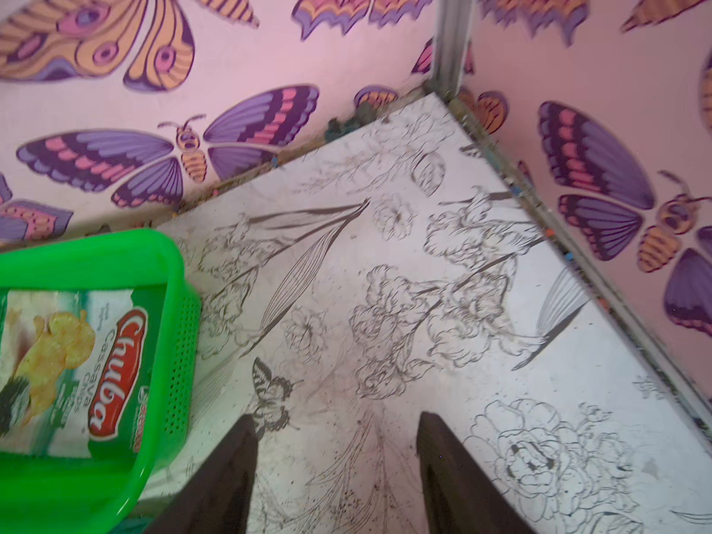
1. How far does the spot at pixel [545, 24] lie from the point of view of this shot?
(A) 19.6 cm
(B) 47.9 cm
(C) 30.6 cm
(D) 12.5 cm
(C) 30.6 cm
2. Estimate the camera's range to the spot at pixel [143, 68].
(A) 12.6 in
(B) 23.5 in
(A) 12.6 in
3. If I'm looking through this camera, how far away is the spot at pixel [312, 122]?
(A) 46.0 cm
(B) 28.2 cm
(A) 46.0 cm
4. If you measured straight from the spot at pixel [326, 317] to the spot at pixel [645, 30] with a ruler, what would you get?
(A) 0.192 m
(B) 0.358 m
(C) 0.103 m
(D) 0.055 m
(B) 0.358 m
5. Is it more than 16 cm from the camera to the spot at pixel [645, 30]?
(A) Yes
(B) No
(A) Yes
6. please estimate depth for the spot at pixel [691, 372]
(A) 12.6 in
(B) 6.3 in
(A) 12.6 in
